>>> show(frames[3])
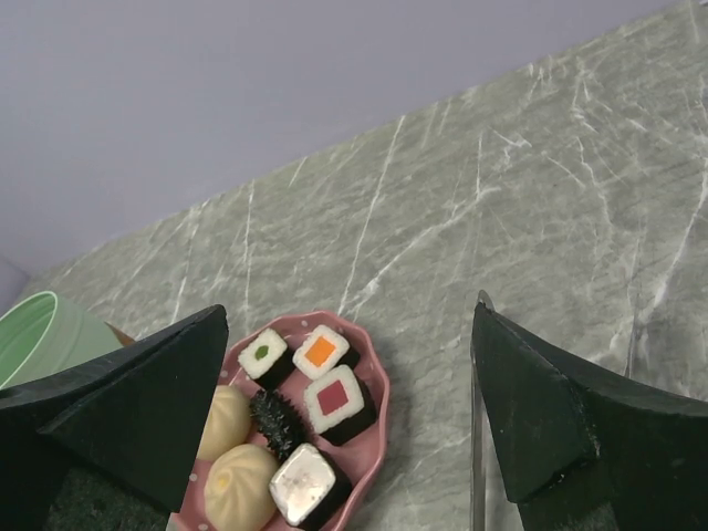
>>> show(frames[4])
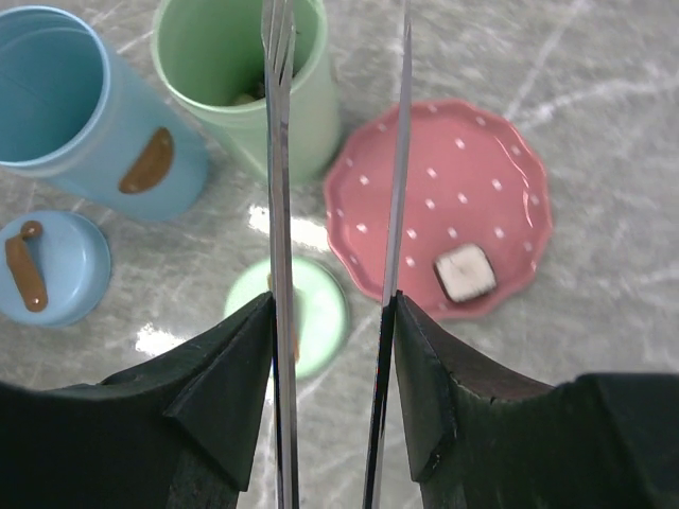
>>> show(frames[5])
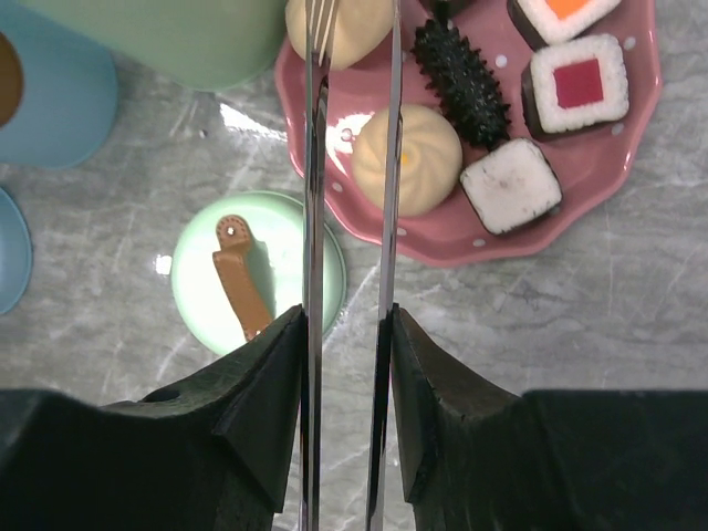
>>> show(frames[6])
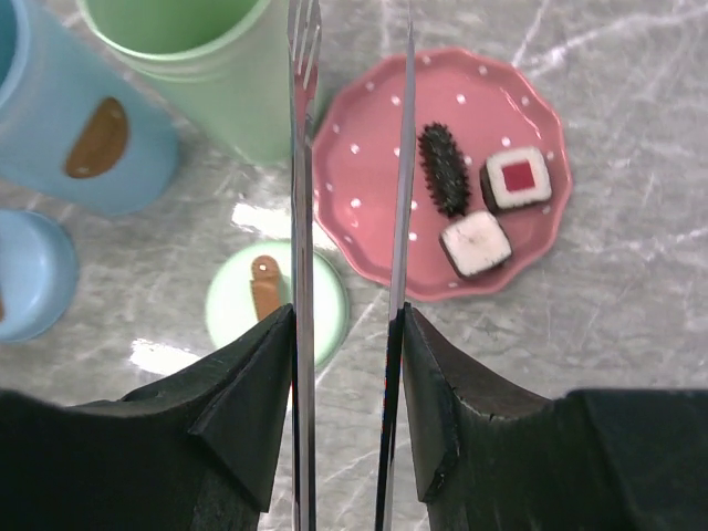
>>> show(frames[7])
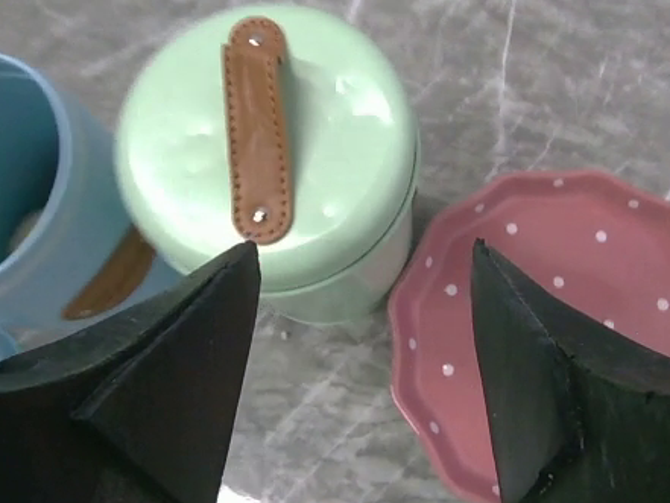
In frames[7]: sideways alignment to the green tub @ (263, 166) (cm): left: 3.3
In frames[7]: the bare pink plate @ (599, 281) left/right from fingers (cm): right: 12.9
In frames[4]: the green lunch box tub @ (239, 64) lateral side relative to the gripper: left
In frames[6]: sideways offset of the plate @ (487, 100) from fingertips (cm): right: 10.3
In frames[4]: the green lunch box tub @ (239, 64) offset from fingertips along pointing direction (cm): 25.7
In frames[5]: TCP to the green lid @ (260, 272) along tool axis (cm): 7.6
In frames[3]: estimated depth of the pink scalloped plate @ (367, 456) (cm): 29.3
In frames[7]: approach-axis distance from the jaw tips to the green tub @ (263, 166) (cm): 4.7
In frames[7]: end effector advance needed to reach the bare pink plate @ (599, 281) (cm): 9.6
